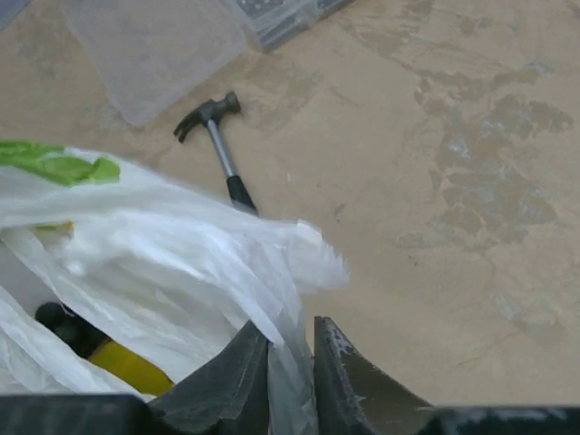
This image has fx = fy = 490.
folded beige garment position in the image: can't see any folded beige garment
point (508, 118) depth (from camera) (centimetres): 39
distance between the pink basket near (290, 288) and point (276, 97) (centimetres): can't see any pink basket
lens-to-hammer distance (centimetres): 43
